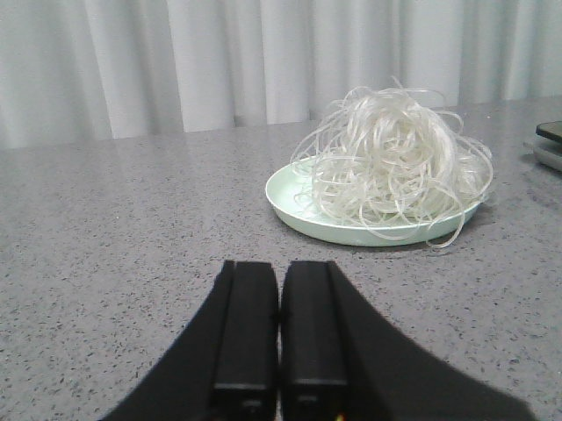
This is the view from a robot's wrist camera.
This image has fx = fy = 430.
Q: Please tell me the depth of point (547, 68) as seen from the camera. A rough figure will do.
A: That's 74 centimeters.
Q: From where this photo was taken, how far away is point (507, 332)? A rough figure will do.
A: Roughly 22 centimeters.
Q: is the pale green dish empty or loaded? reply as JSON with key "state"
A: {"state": "loaded"}
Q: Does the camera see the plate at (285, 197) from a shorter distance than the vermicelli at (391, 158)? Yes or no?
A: no
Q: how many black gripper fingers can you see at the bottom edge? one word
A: Two
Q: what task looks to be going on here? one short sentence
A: The gripper seems to be handling or portioning thin white noodles on a counter.
